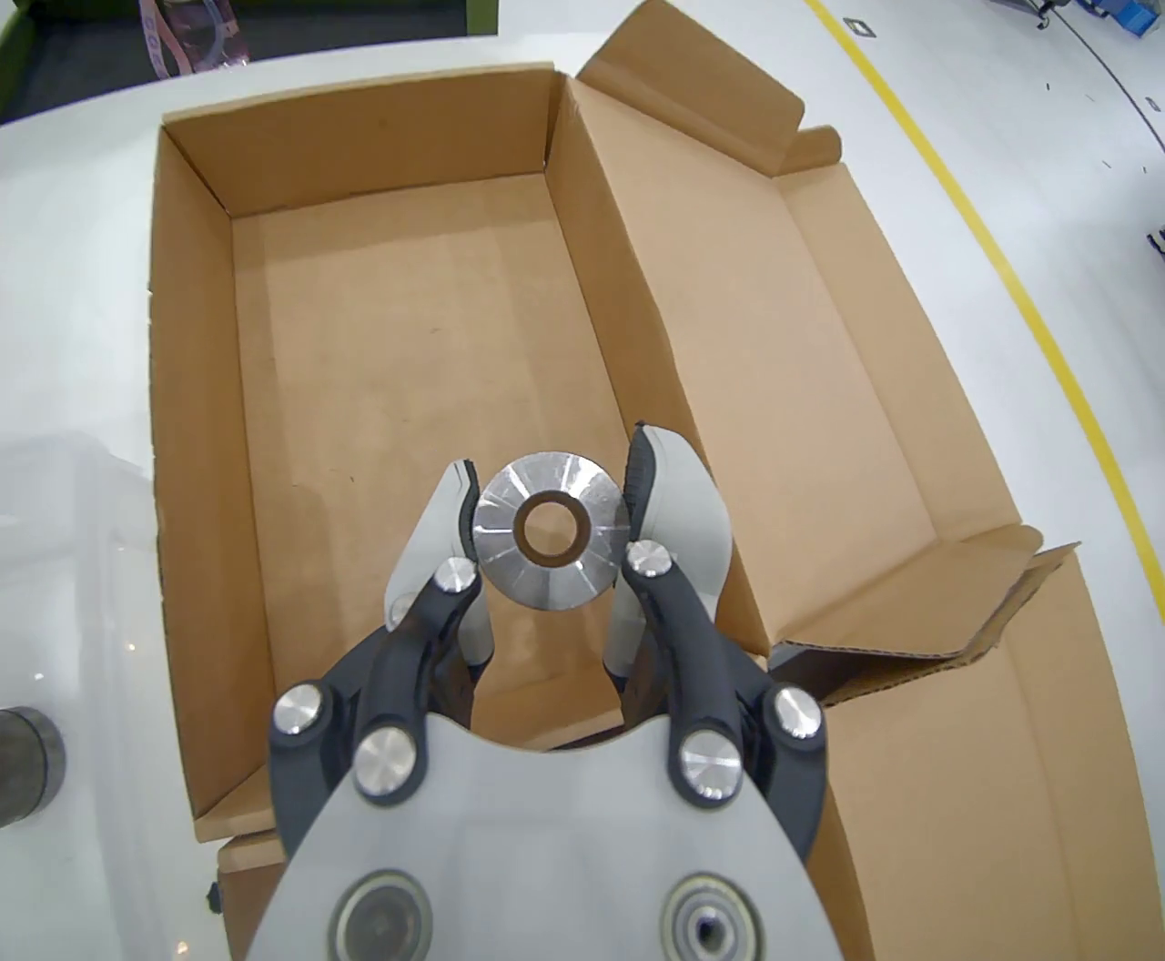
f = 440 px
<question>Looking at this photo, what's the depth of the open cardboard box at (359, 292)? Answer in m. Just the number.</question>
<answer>0.257</answer>
